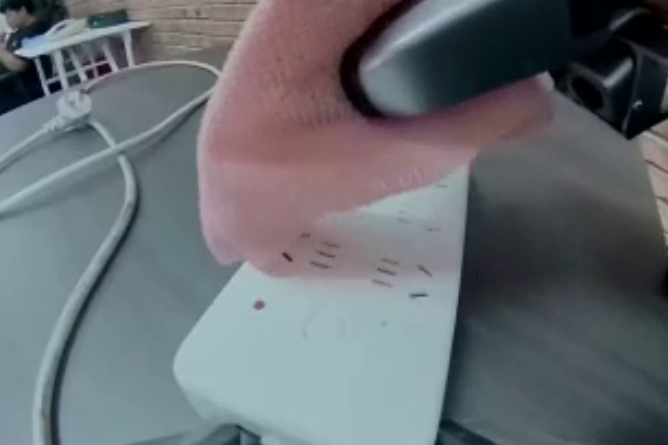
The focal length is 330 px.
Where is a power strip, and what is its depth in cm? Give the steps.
Pixel: (350, 332)
Endpoints: (216, 297), (453, 333)
Span in pixels = √((453 − 216)² + (333 − 297)²) = 240 px
Actual span ≈ 8.5 cm
Depth = focal length × actual span / span in pixels = 330 × 8.5 / 240 = 11.7 cm
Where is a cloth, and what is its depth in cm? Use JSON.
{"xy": [293, 92], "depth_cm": 9.4}
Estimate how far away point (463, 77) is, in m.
0.091
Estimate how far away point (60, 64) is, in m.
1.128
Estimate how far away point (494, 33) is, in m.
0.082
